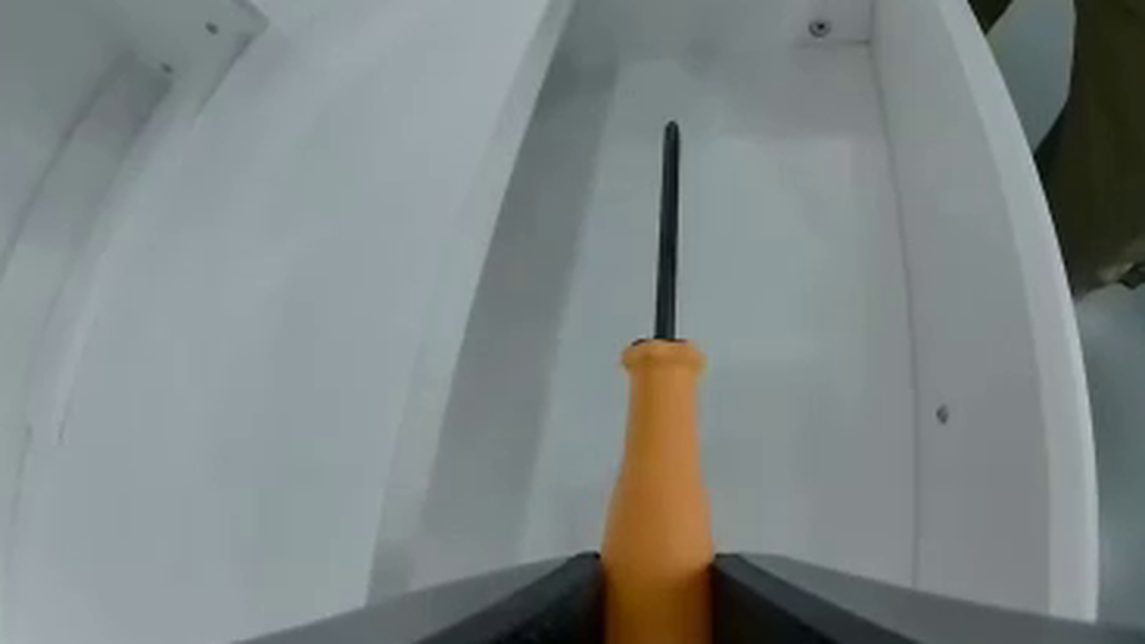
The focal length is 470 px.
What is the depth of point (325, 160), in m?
0.18
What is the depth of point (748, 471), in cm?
20.5
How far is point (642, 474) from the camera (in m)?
0.11
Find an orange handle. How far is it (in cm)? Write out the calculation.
Pixel: (661, 536)
Edge pixels: (604, 556), (710, 557)
Size in pixels = √((710 - 604)² + (557 - 556)²) = 106 px
Real size ≈ 2.5 cm
Distance = focal length · real size / size in pixels = 470 · 2.5 / 106 = 11.1 cm
